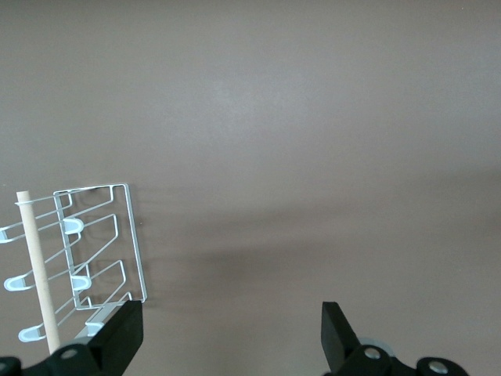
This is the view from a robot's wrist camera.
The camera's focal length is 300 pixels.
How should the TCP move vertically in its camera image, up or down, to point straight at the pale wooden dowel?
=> It has to go up to point at the pale wooden dowel.
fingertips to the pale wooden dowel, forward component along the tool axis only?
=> 206 mm forward.
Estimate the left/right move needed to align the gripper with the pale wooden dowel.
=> It comes to 270 mm to the left.
